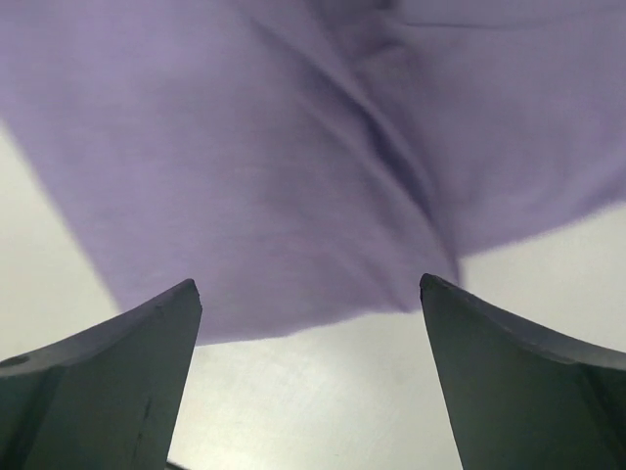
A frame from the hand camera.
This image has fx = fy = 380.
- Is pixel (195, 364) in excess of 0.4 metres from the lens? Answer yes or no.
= no
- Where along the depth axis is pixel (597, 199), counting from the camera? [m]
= 0.211
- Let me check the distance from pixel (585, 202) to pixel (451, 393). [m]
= 0.159
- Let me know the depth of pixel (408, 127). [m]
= 0.205
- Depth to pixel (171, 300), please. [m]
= 0.119
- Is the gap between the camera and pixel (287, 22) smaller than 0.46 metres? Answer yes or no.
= yes
